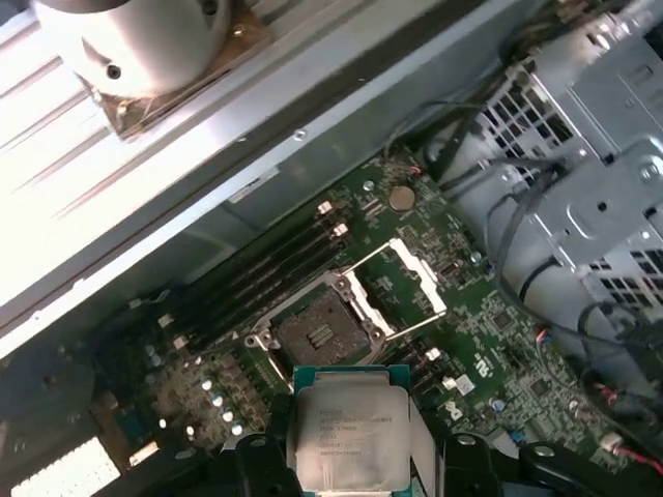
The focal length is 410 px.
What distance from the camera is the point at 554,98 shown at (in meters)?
0.248

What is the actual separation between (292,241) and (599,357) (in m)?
0.250

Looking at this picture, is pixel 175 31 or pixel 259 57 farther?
pixel 259 57

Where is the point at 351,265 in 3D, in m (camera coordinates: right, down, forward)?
(0.018, 0.010, 0.322)

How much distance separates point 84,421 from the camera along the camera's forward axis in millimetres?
273

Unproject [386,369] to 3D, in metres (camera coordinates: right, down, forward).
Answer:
(0.024, 0.048, 0.169)

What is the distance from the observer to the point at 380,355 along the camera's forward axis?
1.039ft

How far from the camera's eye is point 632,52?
24.6 centimetres

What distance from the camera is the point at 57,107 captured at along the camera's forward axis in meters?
0.359

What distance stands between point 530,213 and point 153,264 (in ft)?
0.751

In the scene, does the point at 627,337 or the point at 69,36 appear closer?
the point at 627,337

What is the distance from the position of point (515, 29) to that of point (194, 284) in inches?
11.35

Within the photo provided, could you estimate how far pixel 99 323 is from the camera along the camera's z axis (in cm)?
26.6

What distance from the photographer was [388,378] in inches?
6.40

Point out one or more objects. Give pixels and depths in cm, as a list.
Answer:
- cpu cover (423,280): 32.0 cm

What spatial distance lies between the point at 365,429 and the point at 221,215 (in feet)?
0.449

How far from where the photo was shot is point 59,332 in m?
0.237

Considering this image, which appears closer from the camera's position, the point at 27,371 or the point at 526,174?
the point at 27,371
